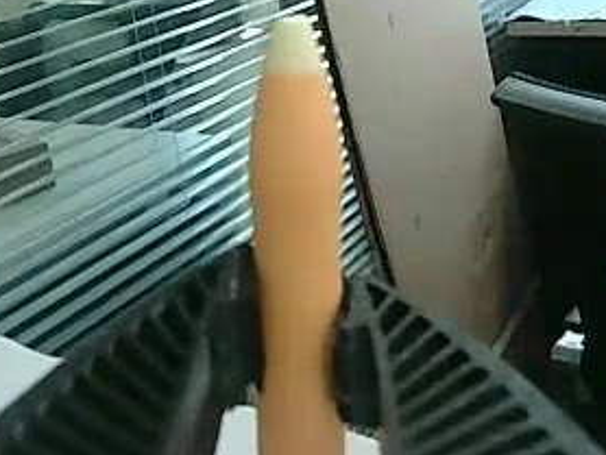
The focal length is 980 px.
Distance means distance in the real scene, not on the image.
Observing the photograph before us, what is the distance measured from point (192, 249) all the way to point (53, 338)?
0.643 ft

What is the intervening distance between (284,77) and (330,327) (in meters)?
0.033

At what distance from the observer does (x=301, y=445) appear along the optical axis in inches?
5.23

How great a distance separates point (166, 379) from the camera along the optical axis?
0.108 meters

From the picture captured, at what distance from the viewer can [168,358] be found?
11.1 cm

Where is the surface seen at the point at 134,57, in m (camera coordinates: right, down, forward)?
(-0.175, -0.175, 1.008)

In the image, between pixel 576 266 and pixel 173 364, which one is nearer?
pixel 173 364

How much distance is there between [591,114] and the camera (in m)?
0.615

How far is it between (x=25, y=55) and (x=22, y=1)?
0.163 ft

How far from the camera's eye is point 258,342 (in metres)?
0.128

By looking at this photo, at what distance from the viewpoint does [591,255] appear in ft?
2.240

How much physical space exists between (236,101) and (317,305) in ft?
3.366

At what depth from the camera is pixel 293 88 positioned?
12.0 cm

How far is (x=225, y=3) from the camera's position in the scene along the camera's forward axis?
1107 millimetres

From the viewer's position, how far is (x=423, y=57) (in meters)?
1.243

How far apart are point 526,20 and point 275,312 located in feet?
4.919

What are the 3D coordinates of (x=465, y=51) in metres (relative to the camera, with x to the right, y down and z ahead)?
(0.224, -0.242, 1.327)

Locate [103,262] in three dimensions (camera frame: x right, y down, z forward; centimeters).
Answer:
(-20.0, 3.4, 100.6)

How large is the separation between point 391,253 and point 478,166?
0.814 feet
